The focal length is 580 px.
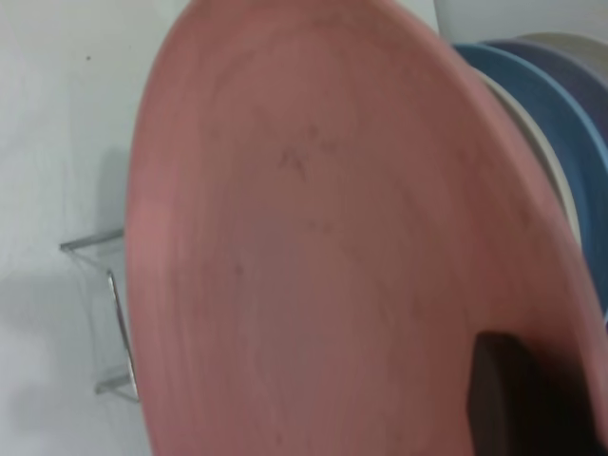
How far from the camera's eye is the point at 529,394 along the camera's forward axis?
99 mm

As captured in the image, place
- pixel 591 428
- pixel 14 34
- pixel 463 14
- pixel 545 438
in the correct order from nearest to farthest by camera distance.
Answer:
pixel 545 438, pixel 591 428, pixel 14 34, pixel 463 14

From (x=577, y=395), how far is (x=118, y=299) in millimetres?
298

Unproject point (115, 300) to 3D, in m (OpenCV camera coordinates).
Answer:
(-0.113, 0.042, 0.358)

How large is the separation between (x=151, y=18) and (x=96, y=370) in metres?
0.228

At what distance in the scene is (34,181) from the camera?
342mm

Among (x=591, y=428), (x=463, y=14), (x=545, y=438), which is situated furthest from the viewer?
(x=463, y=14)

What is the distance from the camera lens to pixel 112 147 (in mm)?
365

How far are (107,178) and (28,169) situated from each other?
45 millimetres

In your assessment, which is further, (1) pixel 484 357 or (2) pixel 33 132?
(2) pixel 33 132

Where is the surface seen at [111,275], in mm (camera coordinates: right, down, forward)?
(-115, 26, 356)

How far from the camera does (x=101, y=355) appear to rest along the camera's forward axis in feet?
1.157

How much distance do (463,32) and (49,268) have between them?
39.3 centimetres

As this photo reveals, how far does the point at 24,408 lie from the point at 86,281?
7.8 centimetres

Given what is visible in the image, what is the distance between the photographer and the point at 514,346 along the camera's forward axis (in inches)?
4.63

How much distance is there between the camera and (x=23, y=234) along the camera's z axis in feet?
1.104

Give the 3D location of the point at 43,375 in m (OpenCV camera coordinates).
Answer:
(-0.147, 0.082, 0.336)

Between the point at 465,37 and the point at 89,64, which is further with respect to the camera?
the point at 465,37

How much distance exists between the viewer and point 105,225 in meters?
0.360

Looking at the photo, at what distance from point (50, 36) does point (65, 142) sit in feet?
0.213

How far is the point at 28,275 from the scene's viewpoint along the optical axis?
1.103 feet

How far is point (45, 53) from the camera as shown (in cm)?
34.9

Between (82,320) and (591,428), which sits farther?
(82,320)
